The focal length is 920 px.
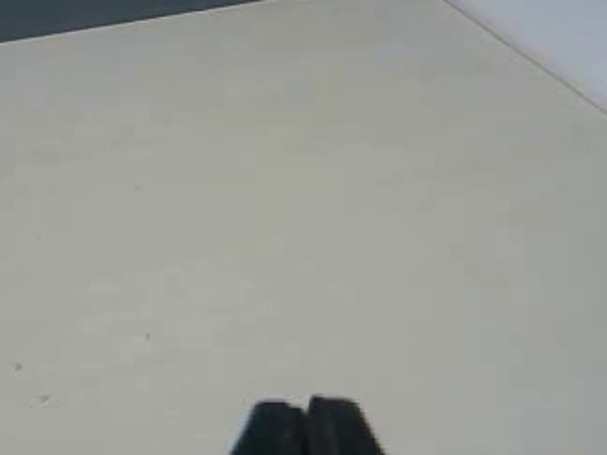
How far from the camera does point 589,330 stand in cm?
38.1

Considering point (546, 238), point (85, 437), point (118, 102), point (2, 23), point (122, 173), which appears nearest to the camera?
point (85, 437)

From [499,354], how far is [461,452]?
2.10 inches

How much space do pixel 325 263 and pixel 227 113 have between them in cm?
15.8

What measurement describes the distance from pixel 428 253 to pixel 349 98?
0.520 feet

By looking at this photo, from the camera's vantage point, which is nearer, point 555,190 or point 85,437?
point 85,437

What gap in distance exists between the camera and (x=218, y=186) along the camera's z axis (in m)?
0.482

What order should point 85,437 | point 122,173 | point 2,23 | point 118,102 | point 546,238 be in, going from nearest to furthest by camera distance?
point 85,437, point 546,238, point 122,173, point 118,102, point 2,23

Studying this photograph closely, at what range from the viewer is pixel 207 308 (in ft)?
1.325

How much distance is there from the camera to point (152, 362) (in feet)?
1.243

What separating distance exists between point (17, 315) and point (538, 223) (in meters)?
0.243

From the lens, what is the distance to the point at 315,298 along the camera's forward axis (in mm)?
405

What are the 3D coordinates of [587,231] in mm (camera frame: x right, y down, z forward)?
(134, 2, 434)

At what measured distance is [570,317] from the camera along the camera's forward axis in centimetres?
38.7

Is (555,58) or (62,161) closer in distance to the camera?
(62,161)

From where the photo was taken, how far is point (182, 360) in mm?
378

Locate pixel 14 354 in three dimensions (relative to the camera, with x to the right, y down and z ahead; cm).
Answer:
(-12.0, 5.3, 38.6)

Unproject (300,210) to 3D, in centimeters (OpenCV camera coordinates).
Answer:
(-0.1, -0.8, 46.1)

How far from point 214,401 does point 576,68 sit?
325 mm

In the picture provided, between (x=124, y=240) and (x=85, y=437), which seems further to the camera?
(x=124, y=240)

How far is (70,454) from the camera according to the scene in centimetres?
34.2

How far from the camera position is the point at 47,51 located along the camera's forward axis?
2.064 ft

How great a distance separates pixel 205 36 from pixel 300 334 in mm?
314
